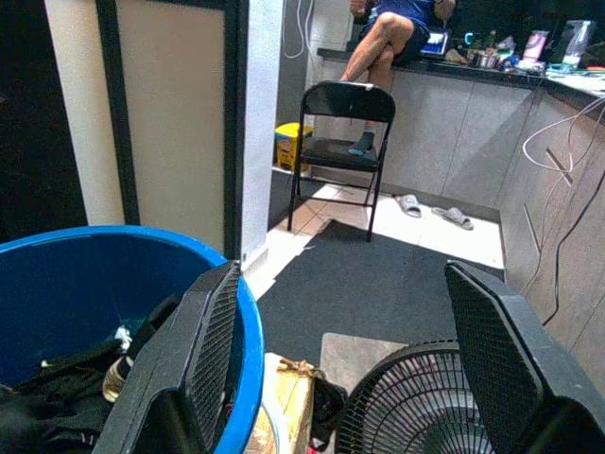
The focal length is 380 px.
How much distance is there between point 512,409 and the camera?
0.07 m

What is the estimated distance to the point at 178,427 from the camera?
0.227 ft

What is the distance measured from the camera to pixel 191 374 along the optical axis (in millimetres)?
70

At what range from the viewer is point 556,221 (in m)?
1.06

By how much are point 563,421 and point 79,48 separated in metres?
1.02

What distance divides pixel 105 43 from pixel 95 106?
13.9 cm

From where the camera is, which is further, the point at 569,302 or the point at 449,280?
the point at 569,302

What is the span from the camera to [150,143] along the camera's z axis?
0.91 m

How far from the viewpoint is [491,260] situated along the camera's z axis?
1.57 m

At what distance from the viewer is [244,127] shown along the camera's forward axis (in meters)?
1.04

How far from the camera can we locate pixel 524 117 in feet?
5.43

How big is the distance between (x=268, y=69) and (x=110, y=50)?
0.41 metres

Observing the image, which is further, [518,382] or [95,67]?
[95,67]

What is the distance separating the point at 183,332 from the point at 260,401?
0.504ft

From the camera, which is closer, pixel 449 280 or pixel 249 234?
pixel 449 280

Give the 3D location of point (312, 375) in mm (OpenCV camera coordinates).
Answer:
(9, 206, 506)

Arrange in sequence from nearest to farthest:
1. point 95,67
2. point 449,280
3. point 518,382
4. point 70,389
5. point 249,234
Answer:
point 518,382 < point 449,280 < point 70,389 < point 95,67 < point 249,234

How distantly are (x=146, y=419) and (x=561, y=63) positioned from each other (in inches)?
87.15

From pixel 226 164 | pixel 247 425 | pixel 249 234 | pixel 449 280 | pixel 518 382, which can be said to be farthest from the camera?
pixel 249 234

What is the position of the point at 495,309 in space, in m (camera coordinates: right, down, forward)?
(0.041, 0.019, 0.082)

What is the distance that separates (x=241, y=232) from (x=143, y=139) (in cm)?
40.6

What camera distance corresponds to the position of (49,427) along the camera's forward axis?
29.5 centimetres

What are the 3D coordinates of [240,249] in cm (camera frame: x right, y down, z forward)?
(-20.5, 9.0, 120.1)
